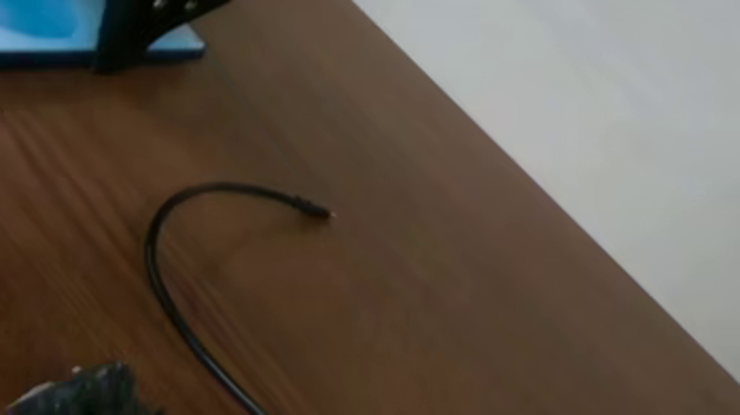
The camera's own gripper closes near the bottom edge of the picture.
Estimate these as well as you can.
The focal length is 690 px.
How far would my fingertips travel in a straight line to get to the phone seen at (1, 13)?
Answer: 350 millimeters
